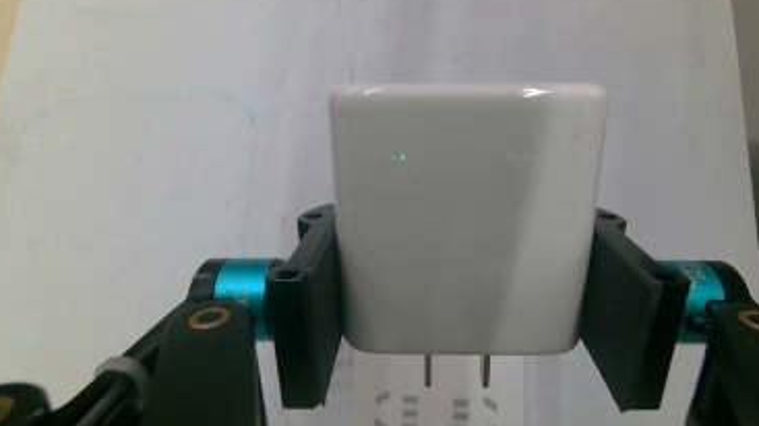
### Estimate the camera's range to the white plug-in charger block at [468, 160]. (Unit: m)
About 0.081 m.

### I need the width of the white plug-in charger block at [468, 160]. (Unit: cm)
Around 4.8 cm across.

